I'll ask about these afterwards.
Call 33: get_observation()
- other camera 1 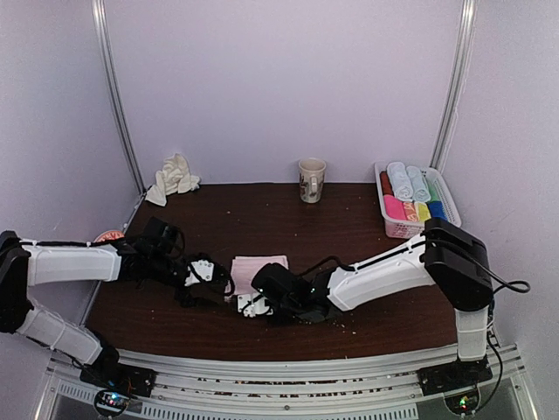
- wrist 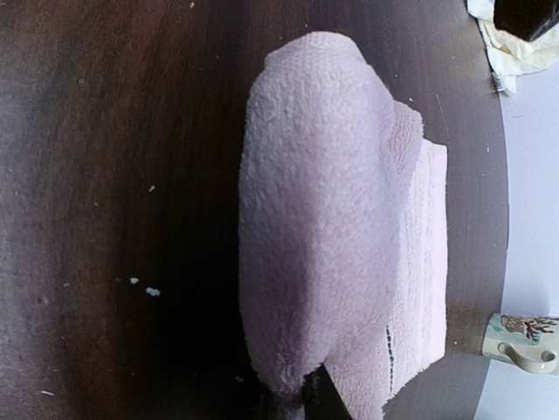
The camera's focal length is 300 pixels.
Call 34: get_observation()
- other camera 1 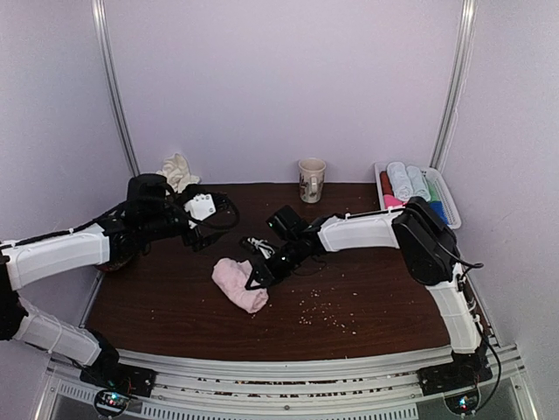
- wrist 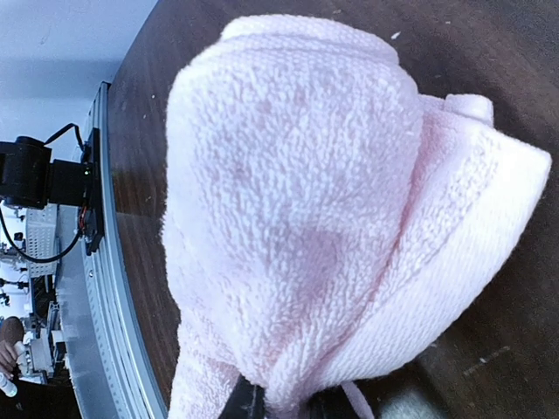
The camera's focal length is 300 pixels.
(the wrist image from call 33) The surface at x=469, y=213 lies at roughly 26.7 cm from the camera.
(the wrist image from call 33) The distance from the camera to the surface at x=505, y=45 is 38.4 cm.
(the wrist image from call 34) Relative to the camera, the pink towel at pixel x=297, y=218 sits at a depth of 5.9 cm.
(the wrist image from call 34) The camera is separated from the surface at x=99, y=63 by 39.0 cm.
